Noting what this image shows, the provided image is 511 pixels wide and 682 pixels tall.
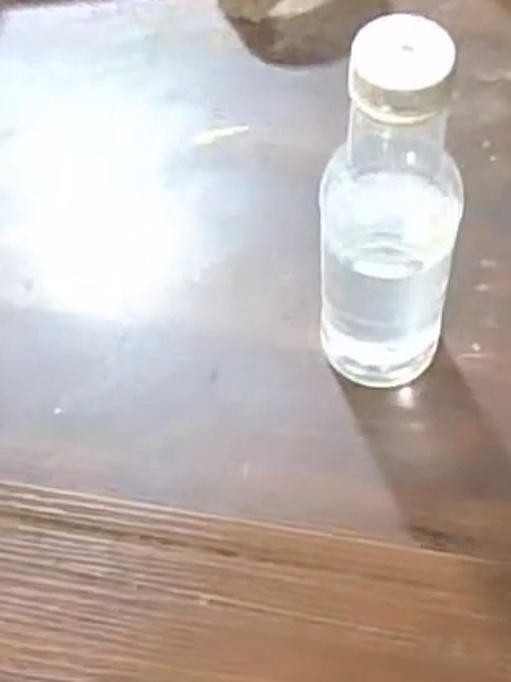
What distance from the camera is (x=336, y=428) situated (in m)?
0.512

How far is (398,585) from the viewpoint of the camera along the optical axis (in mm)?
447

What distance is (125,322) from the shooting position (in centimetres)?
55.1

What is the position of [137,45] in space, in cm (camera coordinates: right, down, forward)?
(-7.7, -19.5, 65.9)

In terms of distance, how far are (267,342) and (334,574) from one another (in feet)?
0.467

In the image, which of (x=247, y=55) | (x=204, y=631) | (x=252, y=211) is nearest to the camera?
(x=204, y=631)

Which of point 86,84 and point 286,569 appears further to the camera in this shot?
point 86,84

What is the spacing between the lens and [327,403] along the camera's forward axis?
51.9 cm

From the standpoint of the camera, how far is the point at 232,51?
2.120 ft

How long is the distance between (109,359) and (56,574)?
0.430ft

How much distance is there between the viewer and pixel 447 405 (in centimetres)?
51.2

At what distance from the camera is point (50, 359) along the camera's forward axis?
1.777ft

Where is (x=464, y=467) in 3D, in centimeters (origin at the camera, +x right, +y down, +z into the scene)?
(10.8, 6.5, 49.0)

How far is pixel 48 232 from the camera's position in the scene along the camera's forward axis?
0.581 metres

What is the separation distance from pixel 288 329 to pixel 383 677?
204mm

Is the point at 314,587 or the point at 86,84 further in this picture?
the point at 86,84

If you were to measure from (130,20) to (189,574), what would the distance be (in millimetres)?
394

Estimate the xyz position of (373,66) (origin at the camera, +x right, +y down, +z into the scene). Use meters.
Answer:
(0.044, -0.101, 0.359)

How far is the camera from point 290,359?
1.749 feet

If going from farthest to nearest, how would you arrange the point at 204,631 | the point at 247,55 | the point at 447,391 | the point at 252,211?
the point at 247,55, the point at 252,211, the point at 447,391, the point at 204,631

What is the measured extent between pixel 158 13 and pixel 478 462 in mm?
381

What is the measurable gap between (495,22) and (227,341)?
0.299 meters

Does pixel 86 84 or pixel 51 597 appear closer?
pixel 51 597
